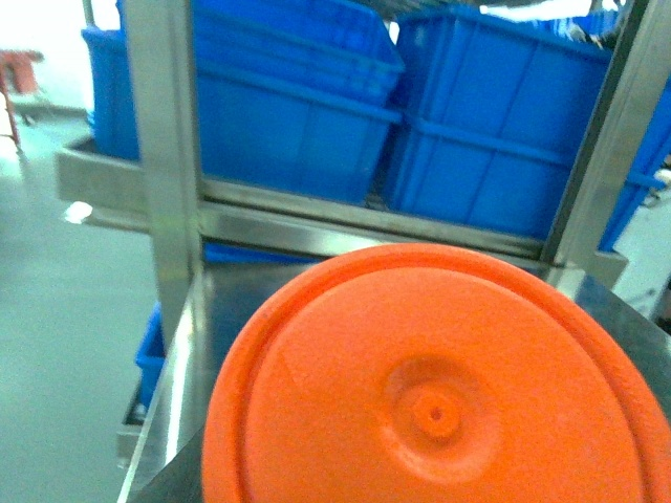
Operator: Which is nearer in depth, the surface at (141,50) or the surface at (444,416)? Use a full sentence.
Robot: For the surface at (141,50) versus the surface at (444,416), closer to the camera is the surface at (444,416).
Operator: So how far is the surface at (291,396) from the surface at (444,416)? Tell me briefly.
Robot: Straight-line distance, the surface at (291,396) to the surface at (444,416): 2.8cm.
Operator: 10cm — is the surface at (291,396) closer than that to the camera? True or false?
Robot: true
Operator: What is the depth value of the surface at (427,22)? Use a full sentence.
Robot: In this image, the depth of the surface at (427,22) is roughly 65.5cm.
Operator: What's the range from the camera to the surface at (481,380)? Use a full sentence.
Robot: Relative to the camera, the surface at (481,380) sits at a depth of 7.7cm.
